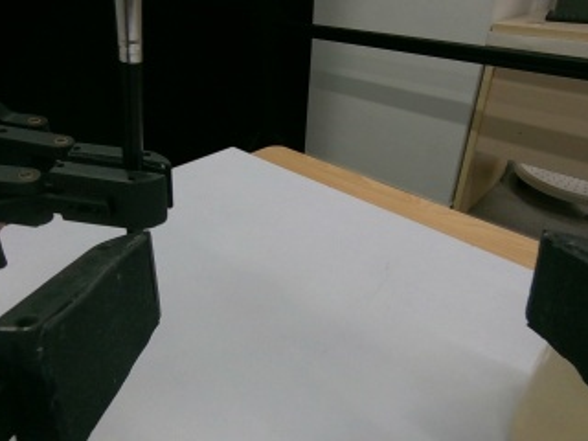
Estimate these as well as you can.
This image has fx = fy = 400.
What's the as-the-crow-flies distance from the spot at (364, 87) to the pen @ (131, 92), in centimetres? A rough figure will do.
161 centimetres.
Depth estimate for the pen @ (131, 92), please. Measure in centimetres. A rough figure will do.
14 centimetres.
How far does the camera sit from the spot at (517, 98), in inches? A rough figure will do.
50 inches.
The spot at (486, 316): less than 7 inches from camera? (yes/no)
No.
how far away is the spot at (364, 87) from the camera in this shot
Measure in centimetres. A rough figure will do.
163 centimetres.
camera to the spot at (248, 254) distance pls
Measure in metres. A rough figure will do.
0.42 metres.
